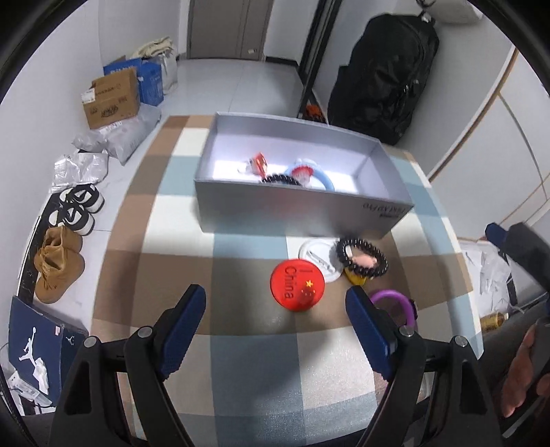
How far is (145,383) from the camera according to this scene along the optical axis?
4.3 cm

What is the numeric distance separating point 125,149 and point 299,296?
3.057ft

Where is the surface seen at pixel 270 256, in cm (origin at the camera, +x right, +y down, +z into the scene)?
(-0.3, 1.9, 17.7)

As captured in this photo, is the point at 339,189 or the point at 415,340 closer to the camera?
the point at 415,340

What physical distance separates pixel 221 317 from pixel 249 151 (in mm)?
167

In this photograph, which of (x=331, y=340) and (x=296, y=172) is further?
(x=296, y=172)

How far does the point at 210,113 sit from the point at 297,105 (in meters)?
0.59

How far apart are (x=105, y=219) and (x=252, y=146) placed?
70.6 cm

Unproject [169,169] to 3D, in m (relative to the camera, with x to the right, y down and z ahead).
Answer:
(-0.115, -0.071, 0.205)

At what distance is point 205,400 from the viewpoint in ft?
0.35

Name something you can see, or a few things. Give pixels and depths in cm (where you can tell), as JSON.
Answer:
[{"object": "purple ring", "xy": [395, 304]}, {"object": "black bag", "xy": [382, 79], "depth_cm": 33.8}, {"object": "red round badge", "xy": [297, 284], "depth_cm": 16.0}, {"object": "grey cardboard box", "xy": [303, 213], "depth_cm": 16.1}, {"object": "black bead bracelet", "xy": [363, 257]}, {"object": "white disc", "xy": [316, 256], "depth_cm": 18.1}]

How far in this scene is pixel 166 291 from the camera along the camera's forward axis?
14.4cm

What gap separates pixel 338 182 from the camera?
0.24m

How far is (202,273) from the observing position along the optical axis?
0.16 meters

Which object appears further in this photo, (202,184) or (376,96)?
(376,96)

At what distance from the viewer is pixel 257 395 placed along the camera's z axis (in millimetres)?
117

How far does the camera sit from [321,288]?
0.16 m

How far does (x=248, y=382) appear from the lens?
12.2cm
